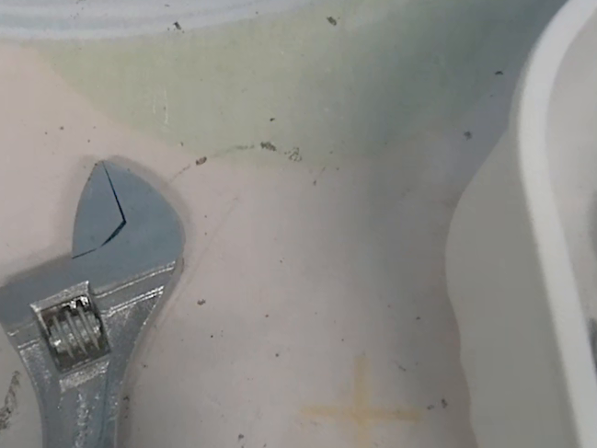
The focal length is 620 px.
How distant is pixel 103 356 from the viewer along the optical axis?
15.4cm

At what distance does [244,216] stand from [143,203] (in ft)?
0.104

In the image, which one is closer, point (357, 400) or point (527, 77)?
point (527, 77)

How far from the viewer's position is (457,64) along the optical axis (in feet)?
0.721

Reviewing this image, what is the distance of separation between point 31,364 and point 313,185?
0.096 meters

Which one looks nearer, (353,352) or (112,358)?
(112,358)

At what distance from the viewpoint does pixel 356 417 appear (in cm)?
17.1

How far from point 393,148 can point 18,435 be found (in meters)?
0.137

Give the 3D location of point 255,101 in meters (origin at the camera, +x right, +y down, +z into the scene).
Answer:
(-0.015, -0.035, 0.202)

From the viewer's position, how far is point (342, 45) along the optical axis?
215 millimetres

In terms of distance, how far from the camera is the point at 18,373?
0.158 metres

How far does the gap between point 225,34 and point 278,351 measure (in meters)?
0.099

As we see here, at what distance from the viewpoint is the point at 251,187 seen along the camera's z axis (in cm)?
19.1

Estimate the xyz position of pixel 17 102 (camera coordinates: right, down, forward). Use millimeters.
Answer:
(-88, -35, 187)

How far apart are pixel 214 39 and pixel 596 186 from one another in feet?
0.411

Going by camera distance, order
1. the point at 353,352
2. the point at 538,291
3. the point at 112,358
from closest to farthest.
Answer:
the point at 538,291 → the point at 112,358 → the point at 353,352

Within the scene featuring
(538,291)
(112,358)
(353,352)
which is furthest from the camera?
(353,352)

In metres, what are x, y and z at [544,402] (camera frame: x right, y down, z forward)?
(0.046, 0.033, 0.125)

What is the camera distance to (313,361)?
175mm

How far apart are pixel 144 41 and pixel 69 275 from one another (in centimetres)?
8.1

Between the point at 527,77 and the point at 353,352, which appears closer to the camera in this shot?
the point at 527,77

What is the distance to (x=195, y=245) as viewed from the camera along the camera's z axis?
181mm

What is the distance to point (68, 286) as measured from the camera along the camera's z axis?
0.515ft
